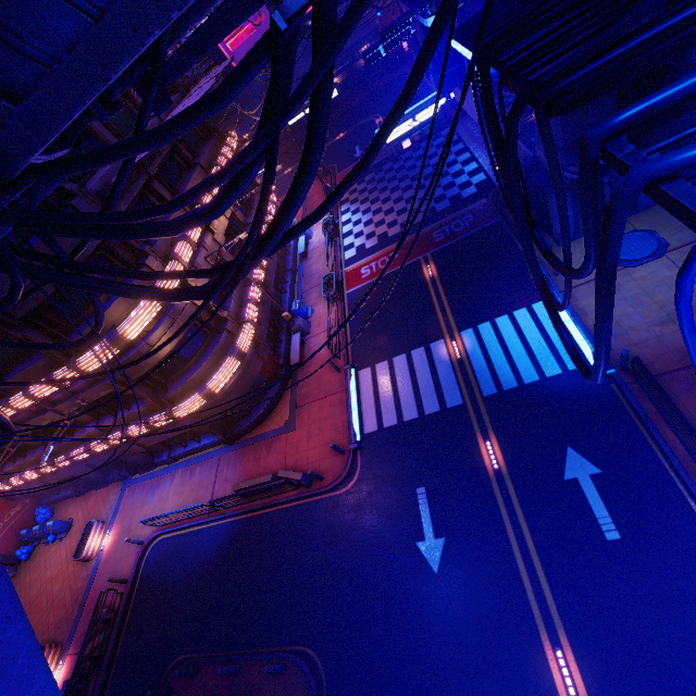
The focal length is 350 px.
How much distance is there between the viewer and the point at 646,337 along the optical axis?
41.9ft

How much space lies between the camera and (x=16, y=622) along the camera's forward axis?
5.64 m

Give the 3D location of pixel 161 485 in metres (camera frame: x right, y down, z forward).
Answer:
(-11.85, 8.74, 22.11)

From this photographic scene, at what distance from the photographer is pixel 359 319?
2170 centimetres

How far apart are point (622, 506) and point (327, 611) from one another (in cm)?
1084

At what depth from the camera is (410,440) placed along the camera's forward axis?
15.4 metres

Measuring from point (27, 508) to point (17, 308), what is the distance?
23.6 m

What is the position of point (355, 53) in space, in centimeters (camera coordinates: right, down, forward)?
(91, -3775, 4466)

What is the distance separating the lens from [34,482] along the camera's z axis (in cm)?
2466

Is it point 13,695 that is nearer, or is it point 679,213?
point 679,213

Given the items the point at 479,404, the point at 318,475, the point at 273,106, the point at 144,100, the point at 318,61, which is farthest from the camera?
the point at 318,475

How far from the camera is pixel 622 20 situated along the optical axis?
7.41ft

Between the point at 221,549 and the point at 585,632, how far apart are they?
1512cm

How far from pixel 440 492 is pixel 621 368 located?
314 inches

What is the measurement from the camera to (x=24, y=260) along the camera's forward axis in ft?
39.2

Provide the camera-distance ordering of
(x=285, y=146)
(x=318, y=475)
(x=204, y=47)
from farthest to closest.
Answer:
(x=285, y=146), (x=318, y=475), (x=204, y=47)

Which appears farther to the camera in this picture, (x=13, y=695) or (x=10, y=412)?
(x=10, y=412)

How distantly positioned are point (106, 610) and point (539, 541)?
21214mm

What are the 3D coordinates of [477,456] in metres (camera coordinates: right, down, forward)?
(5.08, 4.23, 13.61)

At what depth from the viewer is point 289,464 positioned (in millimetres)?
17828

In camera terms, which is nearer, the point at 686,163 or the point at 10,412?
the point at 686,163

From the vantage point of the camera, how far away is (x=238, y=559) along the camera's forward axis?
1647cm

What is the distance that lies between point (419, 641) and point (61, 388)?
1814 centimetres
